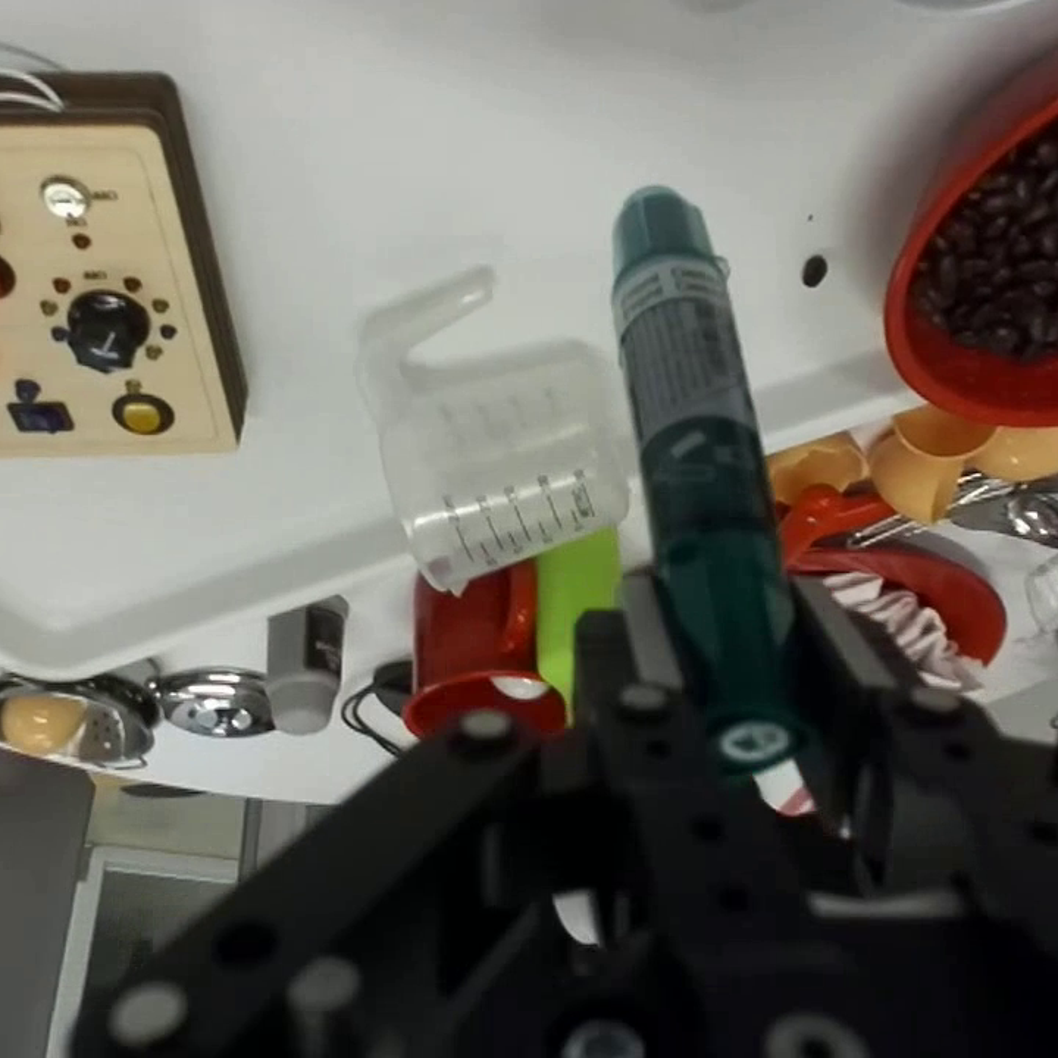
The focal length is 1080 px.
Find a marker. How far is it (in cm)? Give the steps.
Pixel: (689, 384)
Opposite edges: (644, 490), (766, 467)
Size in the image = sqrt((766 - 644)^2 + (490 - 467)^2) = 124 px
Actual size: about 1.9 cm
Depth = focal length * actual size / size in the image = 1080 * 1.9 / 124 = 16.5 cm
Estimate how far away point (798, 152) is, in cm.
37.5
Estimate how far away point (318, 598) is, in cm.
54.0
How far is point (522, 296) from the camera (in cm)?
42.0
